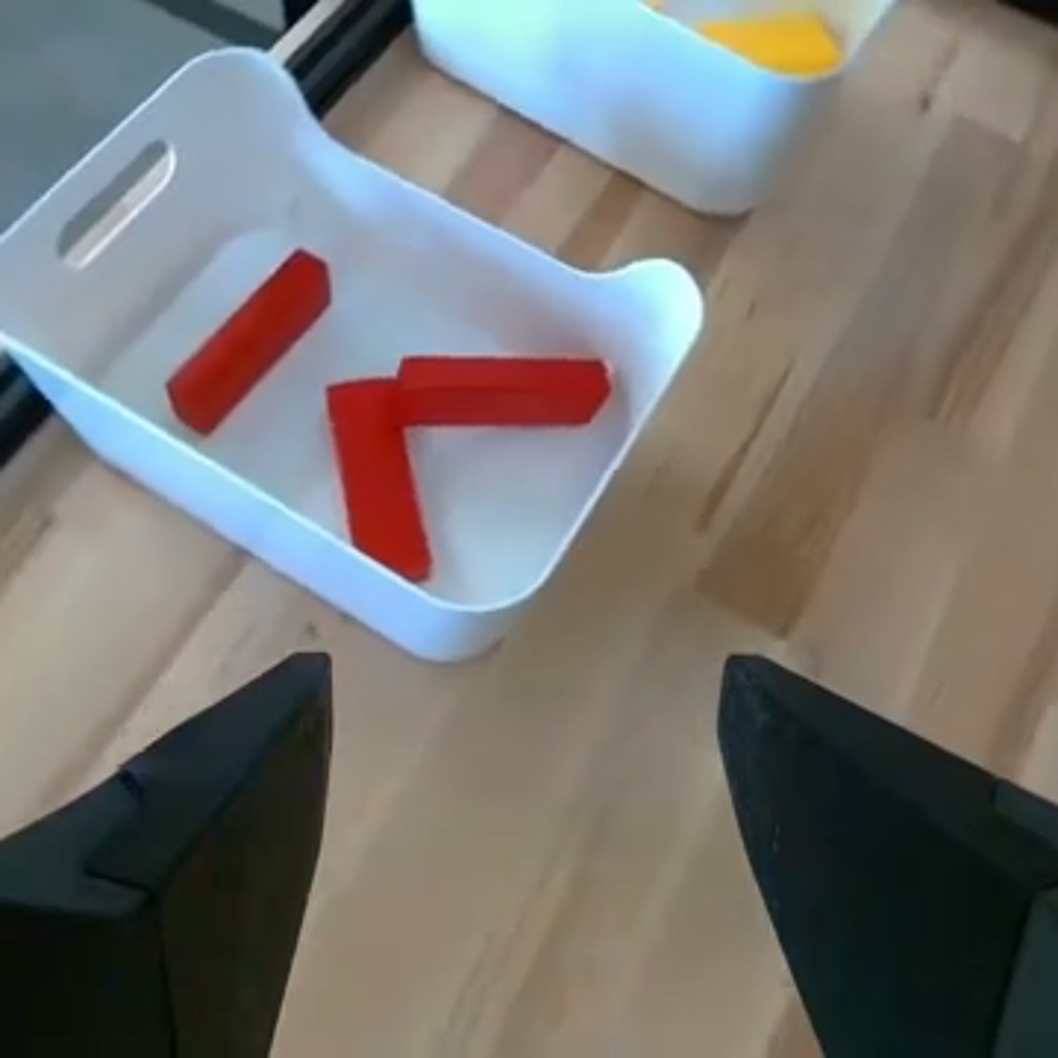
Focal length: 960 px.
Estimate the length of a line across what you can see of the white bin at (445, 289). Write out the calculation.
Physical span: about 20.9 cm
Edge pixels: (74, 169), (599, 493)
Span in pixels = sqrt((599 - 74)^2 + (493 - 169)^2) = 617 px
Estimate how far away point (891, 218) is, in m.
0.42
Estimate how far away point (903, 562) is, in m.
0.35
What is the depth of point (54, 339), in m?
0.33
